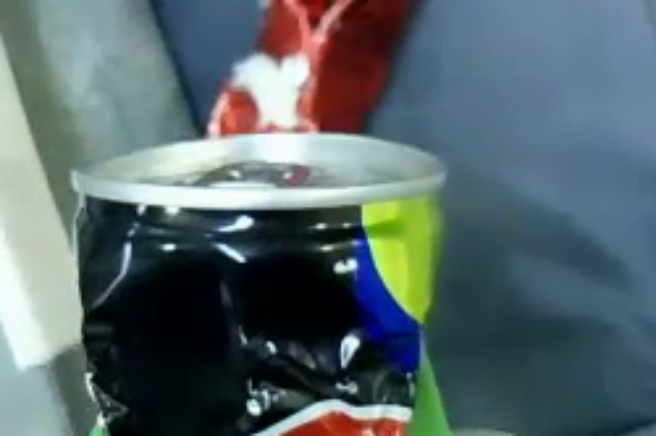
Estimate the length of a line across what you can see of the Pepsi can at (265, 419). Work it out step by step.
True size ≈ 4.4 cm
Edge pixels: (103, 424), (439, 415)
Size in pixels = sqrt((439 - 103)^2 + (424 - 415)^2) = 336 px
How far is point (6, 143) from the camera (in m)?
0.27
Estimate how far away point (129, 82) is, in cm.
32.6
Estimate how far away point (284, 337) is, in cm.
11.4
